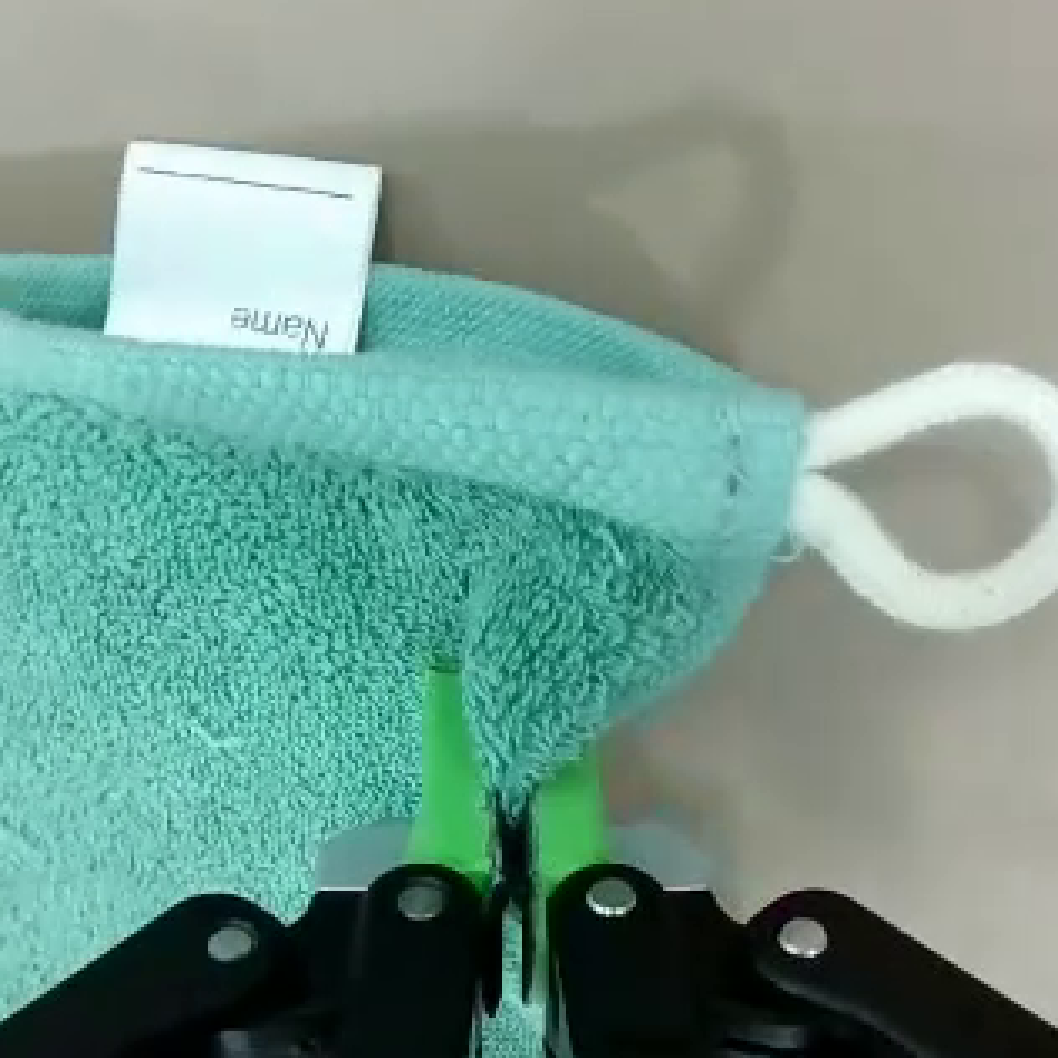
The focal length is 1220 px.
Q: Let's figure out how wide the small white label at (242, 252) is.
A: 2.2 cm.
